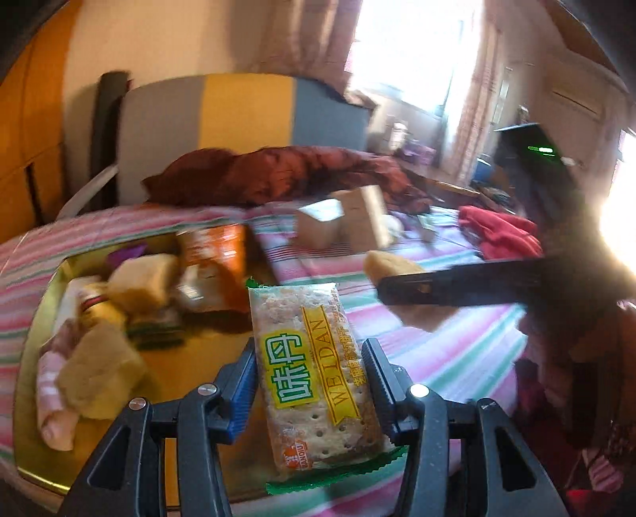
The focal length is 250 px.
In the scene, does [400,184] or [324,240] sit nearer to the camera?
[324,240]

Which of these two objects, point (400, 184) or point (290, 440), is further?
point (400, 184)

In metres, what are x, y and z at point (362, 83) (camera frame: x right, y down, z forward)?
(0.283, -1.102, 1.046)

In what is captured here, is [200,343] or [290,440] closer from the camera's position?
[290,440]

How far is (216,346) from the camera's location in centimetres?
21.8

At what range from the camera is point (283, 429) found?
0.270 feet

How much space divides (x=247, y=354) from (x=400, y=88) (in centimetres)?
173.0

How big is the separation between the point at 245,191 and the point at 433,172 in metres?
1.211

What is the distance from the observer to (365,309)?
28.5 centimetres

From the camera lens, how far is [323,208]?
14.74 inches

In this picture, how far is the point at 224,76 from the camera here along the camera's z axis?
26.97 inches

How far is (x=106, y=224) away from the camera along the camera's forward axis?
340 millimetres

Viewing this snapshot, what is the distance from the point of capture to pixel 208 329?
0.229 metres

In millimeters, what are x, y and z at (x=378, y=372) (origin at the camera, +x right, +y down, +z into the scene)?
(26, 37, 89)

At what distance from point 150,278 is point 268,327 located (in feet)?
0.483

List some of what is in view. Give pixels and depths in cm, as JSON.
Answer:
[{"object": "red cloth", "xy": [496, 230], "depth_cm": 49.4}, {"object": "gold-lined box", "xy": [198, 358], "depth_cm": 20.4}, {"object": "dark red quilt", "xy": [278, 170], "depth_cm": 42.7}, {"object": "cracker packet", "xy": [313, 370], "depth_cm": 9.9}, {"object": "orange packet", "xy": [214, 254], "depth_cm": 21.3}]

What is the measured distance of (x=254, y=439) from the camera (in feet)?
0.518
